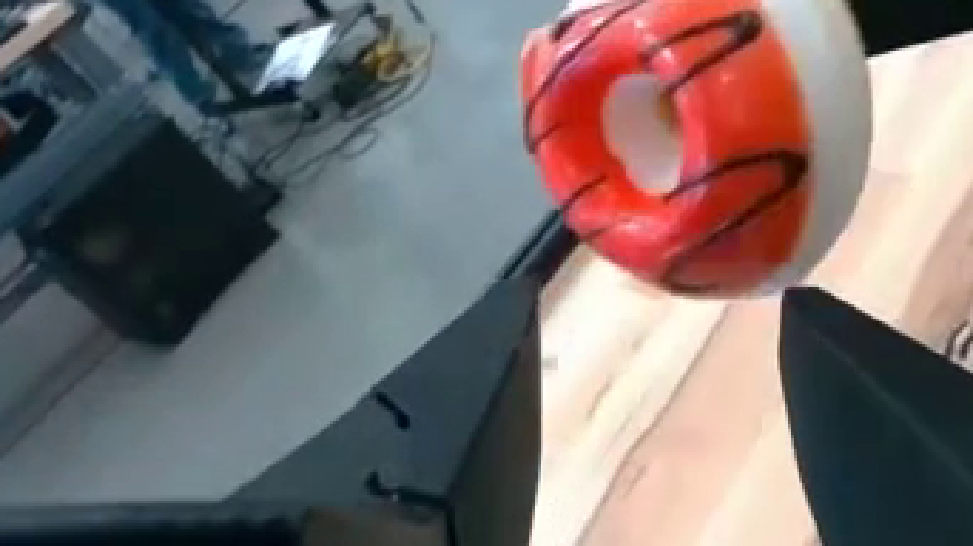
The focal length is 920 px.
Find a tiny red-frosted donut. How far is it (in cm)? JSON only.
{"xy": [698, 132], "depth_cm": 9.4}
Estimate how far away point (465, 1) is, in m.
3.518
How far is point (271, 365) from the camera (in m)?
2.347
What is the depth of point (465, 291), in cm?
218.9
